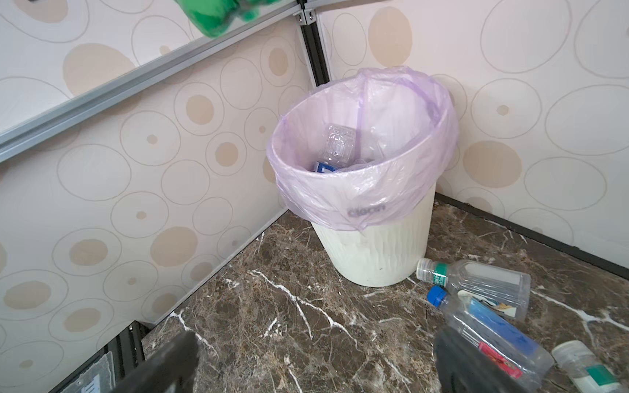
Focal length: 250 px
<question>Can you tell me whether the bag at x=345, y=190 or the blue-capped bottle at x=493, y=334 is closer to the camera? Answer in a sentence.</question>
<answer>The bag is the nearer one.</answer>
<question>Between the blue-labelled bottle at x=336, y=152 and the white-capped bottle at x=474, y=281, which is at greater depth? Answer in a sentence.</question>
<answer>It would be the blue-labelled bottle.</answer>
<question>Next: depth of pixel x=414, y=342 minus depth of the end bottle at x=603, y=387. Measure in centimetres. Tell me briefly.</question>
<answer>Just about 12.1 cm.</answer>
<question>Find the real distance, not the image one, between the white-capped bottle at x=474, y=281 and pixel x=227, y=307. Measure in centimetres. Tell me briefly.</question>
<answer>Looks like 49.9 cm.</answer>
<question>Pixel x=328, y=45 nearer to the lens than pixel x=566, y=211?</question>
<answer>Nope.</answer>
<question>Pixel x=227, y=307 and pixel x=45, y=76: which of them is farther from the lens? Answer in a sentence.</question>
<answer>My answer is pixel x=227, y=307.</answer>
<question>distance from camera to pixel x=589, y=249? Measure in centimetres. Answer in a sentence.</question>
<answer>Its depth is about 43.9 cm.</answer>
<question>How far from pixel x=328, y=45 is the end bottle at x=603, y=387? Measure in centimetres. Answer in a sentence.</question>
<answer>My estimate is 73.9 cm.</answer>
